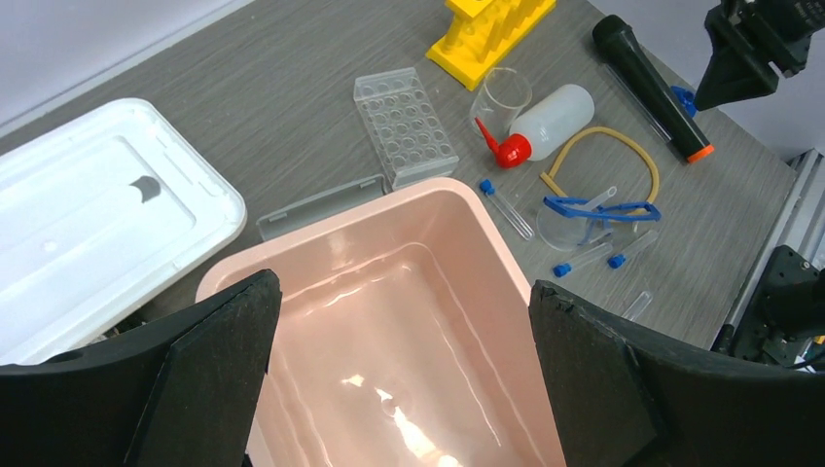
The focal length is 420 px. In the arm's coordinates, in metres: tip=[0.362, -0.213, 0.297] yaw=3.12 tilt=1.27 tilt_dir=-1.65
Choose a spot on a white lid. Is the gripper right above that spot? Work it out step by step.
White lid: at (122, 209)
Spot straight below the gripper: (355, 364)
Error right in the image ≈ -0.224 m
Error up in the image ≈ 0.129 m
Image right, in the arm's axes = (cos(yaw), sin(yaw)) = (cos(3.12), sin(3.12)) = (-1.000, 0.022)
Image up, in the arm's axes = (-sin(yaw), cos(yaw)) = (-0.022, -1.000)
Move = error right × image right + error up × image up = -0.224 × (-1.000, 0.022) + 0.129 × (-0.022, -1.000) = (0.221, -0.134) m
New position = tip + move = (0.362, -0.213) + (0.221, -0.134) = (0.583, -0.347) m
Distance to move = √(0.221² + (-0.134)²) = 0.258 m
Lined up (within 0.02 m)? 0.258 ≥ 0.02, so no
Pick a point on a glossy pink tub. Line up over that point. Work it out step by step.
Glossy pink tub: at (405, 384)
Spot straight below the gripper: (355, 364)
Error right in the image ≈ 0.048 m
Error up in the image ≈ -0.018 m
Image right, in the arm's axes = (cos(yaw), sin(yaw)) = (cos(3.12), sin(3.12)) = (-1.000, 0.022)
Image up, in the arm's axes = (-sin(yaw), cos(yaw)) = (-0.022, -1.000)
Move = error right × image right + error up × image up = 0.048 × (-1.000, 0.022) + (-0.018) × (-0.022, -1.000) = (-0.048, 0.019) m
New position = tip + move = (0.362, -0.213) + (-0.048, 0.019) = (0.314, -0.194) m
Distance to move = √((-0.048)² + 0.019²) = 0.052 m
Lined up before the move (within 0.02 m)? 0.052 ≥ 0.02, so no
